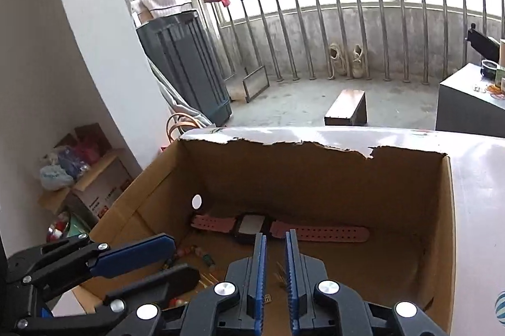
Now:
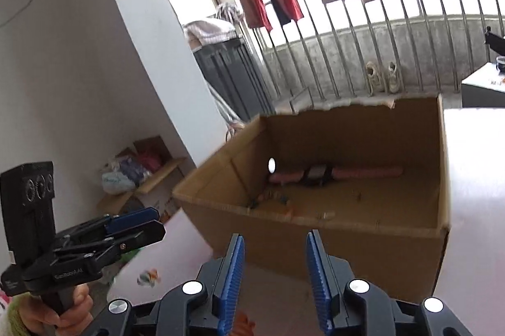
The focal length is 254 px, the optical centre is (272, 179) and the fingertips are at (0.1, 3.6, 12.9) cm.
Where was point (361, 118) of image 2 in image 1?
[319, 162]
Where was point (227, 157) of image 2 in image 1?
[130, 208]
